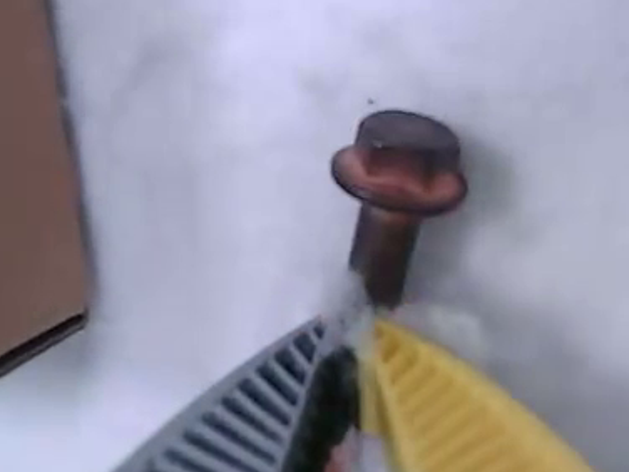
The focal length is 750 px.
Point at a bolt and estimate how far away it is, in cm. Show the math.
Location: (398, 168)
Edges: (331, 165), (421, 221)
Size in the image = √((421 − 331)² + (221 − 165)²) = 106 px
Physical size ≈ 1.6 cm
Distance from the camera = focal length × physical size ÷ size in the image = 750 × 1.6 ÷ 106 = 11.3 cm
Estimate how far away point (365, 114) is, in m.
0.128
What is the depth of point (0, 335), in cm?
13.1
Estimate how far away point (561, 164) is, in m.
0.120
